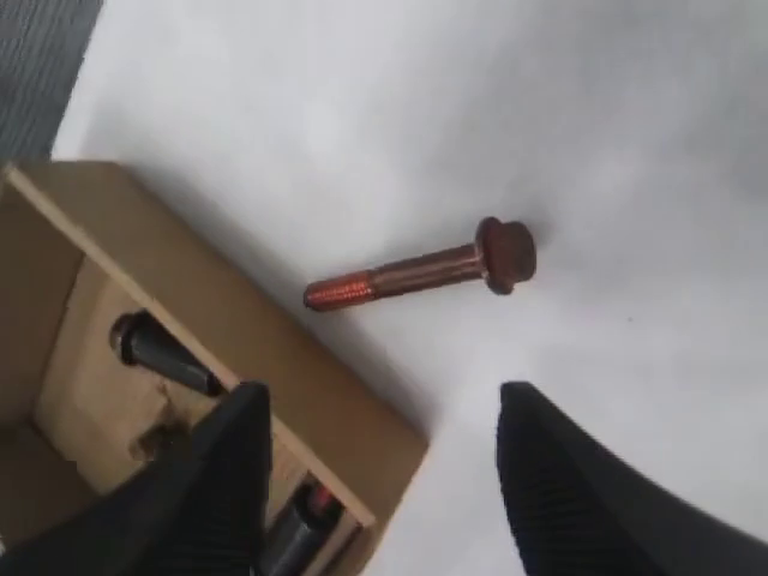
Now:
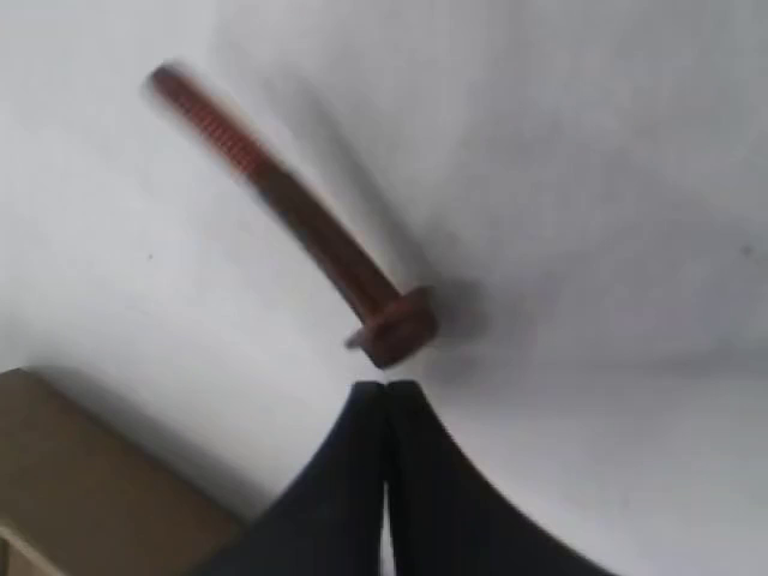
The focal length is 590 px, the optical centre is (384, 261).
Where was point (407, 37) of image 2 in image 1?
out of view
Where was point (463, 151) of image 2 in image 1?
[581, 20]
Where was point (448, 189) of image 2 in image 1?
[558, 49]
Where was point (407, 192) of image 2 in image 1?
[521, 46]
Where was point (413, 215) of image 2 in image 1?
[520, 67]
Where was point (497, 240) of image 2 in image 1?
[585, 100]
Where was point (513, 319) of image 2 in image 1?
[577, 169]
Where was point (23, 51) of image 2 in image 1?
out of view
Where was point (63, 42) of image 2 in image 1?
out of view
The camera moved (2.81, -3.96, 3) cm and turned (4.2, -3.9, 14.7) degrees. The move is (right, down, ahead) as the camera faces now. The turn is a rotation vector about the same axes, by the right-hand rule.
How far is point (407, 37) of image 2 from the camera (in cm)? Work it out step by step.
In image 1: out of view, so can't triangulate
Depth by eye: about 12.2 cm
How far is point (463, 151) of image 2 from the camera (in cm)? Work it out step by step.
In image 1: (581, 20)
Lens distortion: small
Without the rotation = (581, 20) rotated by (-4.2, 3.9, -14.7) degrees = (557, 18)
Disparity in y = 18 - 151 = -133 px
Pixels from centre = 18 - 261 = -243 px
Depth = (focal length * move down - pixels from centre * move ahead) / disparity = (590 * (-3.96) - (-243) * 3) / (-133) = (-2336.4 - (-729)) / (-133) = -1607.4 / (-133) = 12.1 cm
